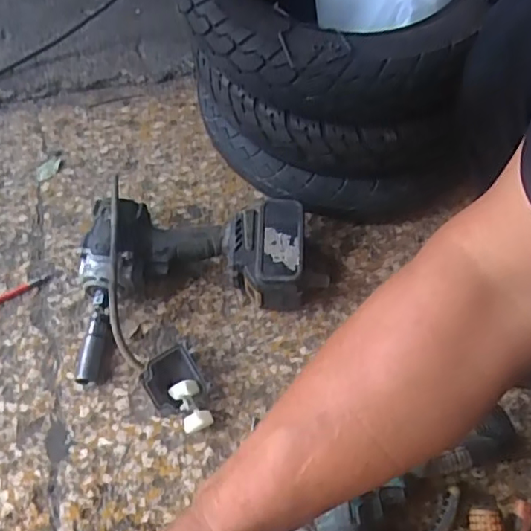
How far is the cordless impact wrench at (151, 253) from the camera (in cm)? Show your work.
Edges: (76, 371), (330, 276)
True size parallel to the image plane ≈ 30.7 cm
Size in pixels = √((330 − 76)² + (371 − 276)²) = 271 px
Focal length ≈ 590 px
Depth = focal length × true size ÷ size in pixels = 590 × 30.7 ÷ 271 = 66.8 cm
